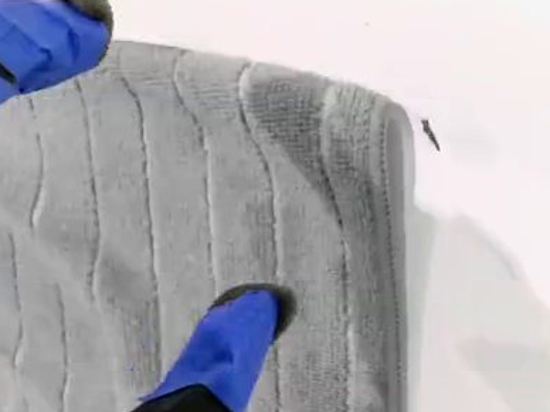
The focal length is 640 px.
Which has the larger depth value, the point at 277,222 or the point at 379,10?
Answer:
The point at 277,222.
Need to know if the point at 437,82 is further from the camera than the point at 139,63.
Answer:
No.
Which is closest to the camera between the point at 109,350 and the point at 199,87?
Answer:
The point at 199,87.
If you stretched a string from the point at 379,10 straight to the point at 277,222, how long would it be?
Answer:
66 millimeters.
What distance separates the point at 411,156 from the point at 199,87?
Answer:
71 millimeters.
